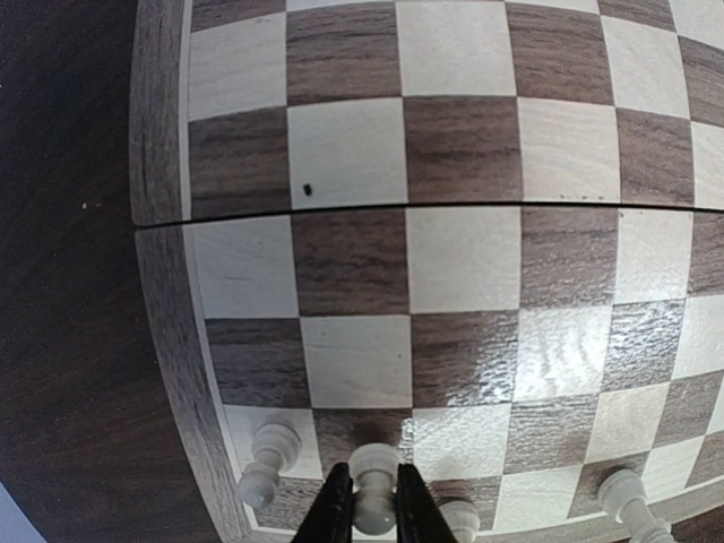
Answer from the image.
What's the range from the camera to the board at (464, 273)? Answer in m.
~0.099 m.

In this image, is the point at (595, 359) over 0.2 m away from the camera?
No.

Let me know the depth of the point at (234, 157). Answer in m.
~0.097 m.

How far off is the point at (375, 93) from whoever took this picture? Answer in m.
~0.091 m.

what is distance of the point at (264, 231) to the camera
Answer in m.
~0.101 m.

From the camera, how far is the point at (507, 447)? Answer in m.
~0.111 m.

